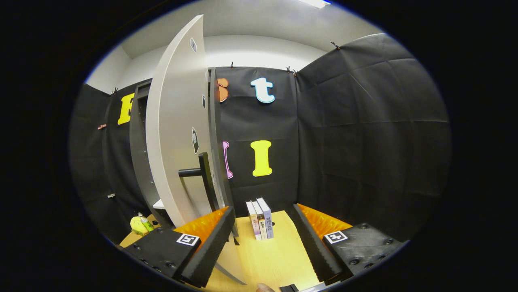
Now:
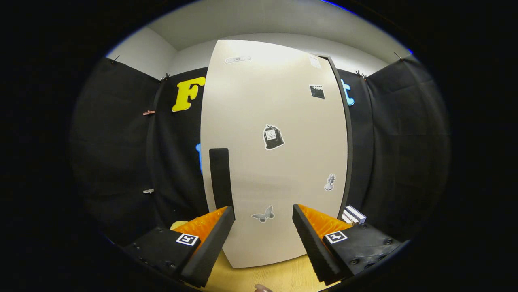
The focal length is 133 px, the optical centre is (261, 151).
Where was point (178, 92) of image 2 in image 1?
[122, 106]
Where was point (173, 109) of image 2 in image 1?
[118, 122]
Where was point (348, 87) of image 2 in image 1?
[270, 85]
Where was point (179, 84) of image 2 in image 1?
[123, 98]
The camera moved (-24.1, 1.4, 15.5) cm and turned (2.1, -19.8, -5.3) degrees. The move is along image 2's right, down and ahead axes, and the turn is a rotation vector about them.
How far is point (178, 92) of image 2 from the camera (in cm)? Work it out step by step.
Same point in image 1: (122, 106)
Lens distortion: too large to triangulate
Estimated depth ≈ 81.3 cm
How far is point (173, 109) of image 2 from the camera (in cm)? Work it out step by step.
Same point in image 1: (118, 122)
Lens distortion: too large to triangulate
Estimated depth ≈ 81.0 cm
